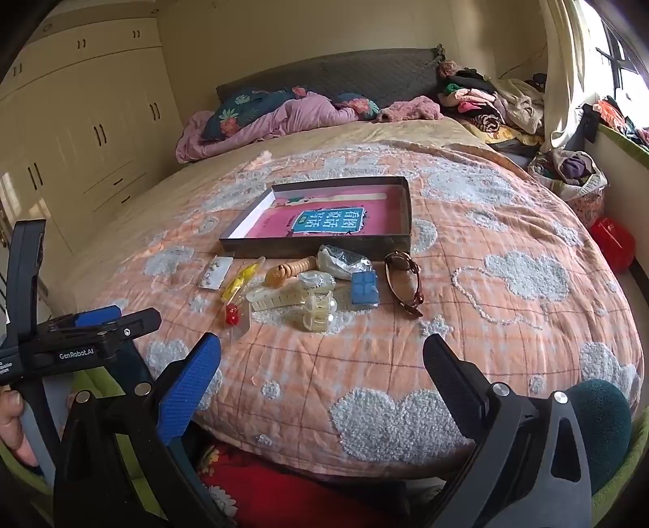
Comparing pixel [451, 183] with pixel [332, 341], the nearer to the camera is pixel [332, 341].
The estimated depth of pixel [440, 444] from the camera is 17.1 cm.
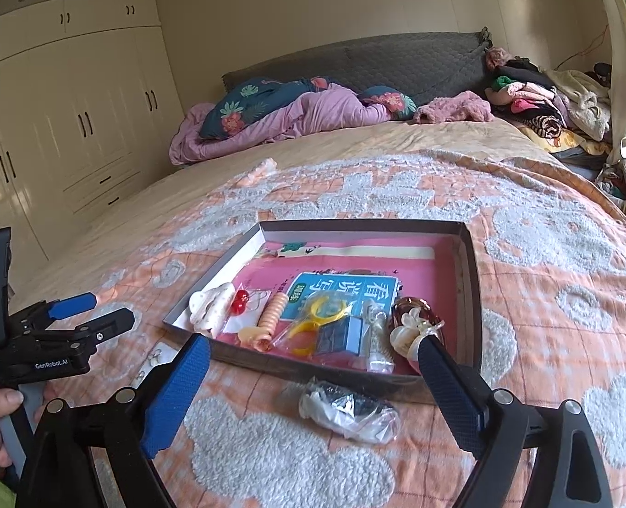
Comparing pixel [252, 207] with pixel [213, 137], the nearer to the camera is pixel [252, 207].
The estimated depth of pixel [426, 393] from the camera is 17.0 cm.
